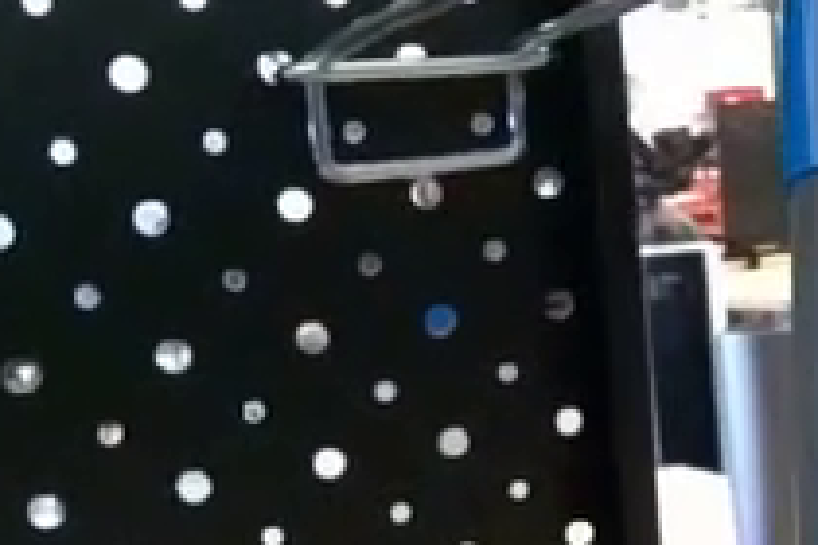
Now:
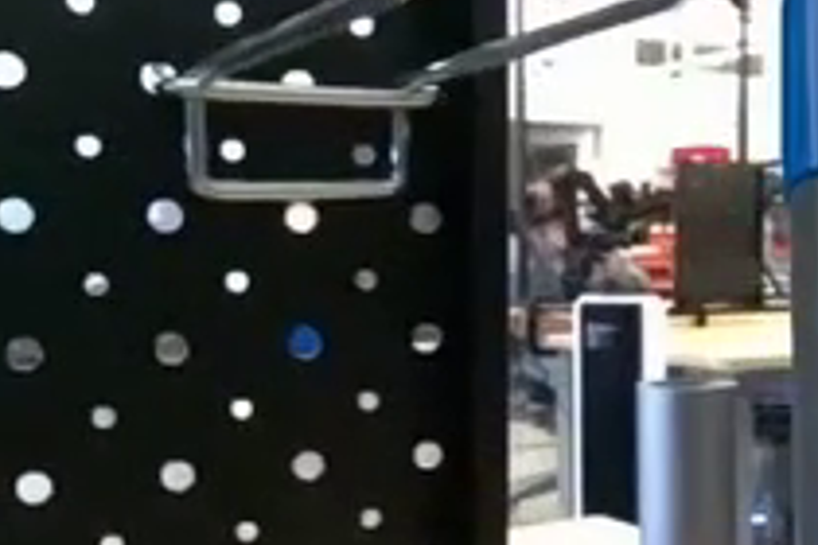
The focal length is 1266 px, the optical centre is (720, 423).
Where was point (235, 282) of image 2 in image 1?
[368, 265]
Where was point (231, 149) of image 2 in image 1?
[353, 131]
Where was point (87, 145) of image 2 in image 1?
[214, 142]
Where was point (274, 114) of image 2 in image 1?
[392, 91]
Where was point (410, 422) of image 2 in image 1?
[550, 390]
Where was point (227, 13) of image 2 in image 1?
out of view
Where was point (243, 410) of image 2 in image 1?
[387, 393]
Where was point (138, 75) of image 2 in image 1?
[255, 66]
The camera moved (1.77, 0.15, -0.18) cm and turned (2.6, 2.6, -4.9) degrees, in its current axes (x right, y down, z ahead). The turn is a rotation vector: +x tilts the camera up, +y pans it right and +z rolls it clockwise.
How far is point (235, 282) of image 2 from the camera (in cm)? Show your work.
In image 1: (368, 265)
Lens distortion: small
Without the rotation = (368, 265) rotated by (-2.6, -2.6, 4.9) degrees = (320, 289)
Shift in x = 320 − 235 = 85 px
Pixels from centre = 320 − 720 = -400 px
Depth = (focal length × move right − pixels from centre × move ahead) ÷ shift = (1266 × 1.77 − (-400) × (-0.18)) ÷ 85 = (2240.82 − 72) ÷ 85 = 2168.82 ÷ 85 = 25.5 cm
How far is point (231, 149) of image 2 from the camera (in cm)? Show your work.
In image 1: (353, 131)
Lens distortion: small
Without the rotation = (353, 131) rotated by (-2.6, -2.6, 4.9) degrees = (318, 155)
Shift in x = 318 − 231 = 87 px
Pixels from centre = 318 − 720 = -402 px
Depth = (focal length × move right − pixels from centre × move ahead) ÷ shift = (1266 × 1.77 − (-402) × (-0.18)) ÷ 87 = (2240.82 − 72.36) ÷ 87 = 2168.46 ÷ 87 = 24.9 cm
